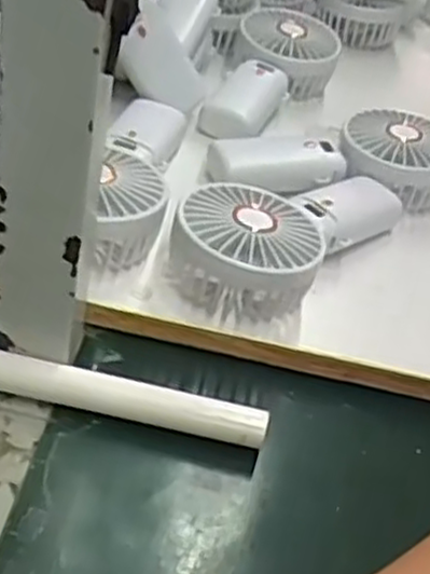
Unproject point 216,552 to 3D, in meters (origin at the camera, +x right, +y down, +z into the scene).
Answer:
(0.000, 0.125, 0.373)

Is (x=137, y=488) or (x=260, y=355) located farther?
(x=260, y=355)

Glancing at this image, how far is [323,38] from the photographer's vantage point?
0.70m

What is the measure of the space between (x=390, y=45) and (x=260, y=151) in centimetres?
33.9

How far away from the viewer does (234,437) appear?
413 mm

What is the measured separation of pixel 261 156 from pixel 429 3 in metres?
0.46

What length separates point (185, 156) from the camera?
603 mm

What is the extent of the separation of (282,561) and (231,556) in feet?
0.08

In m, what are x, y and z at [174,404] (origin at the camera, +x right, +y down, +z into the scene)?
(-0.021, 0.060, 0.411)

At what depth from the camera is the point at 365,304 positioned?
0.50m

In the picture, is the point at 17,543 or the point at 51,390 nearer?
the point at 17,543

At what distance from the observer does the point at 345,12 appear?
776 millimetres

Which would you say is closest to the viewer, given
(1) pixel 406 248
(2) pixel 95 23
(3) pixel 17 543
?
(2) pixel 95 23

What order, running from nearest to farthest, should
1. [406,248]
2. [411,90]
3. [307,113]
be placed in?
[406,248]
[307,113]
[411,90]

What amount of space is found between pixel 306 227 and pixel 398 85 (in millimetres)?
438

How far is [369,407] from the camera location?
46.6cm

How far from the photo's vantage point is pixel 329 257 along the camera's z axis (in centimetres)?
52.0

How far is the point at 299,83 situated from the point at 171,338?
30.8 centimetres

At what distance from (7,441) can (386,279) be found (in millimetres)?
263

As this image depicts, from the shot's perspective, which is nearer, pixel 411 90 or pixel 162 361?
pixel 162 361

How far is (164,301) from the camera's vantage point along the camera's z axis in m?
0.47

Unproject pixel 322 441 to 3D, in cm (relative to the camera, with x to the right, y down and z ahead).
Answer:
(5.9, 8.5, 43.6)

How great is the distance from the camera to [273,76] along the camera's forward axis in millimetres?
649
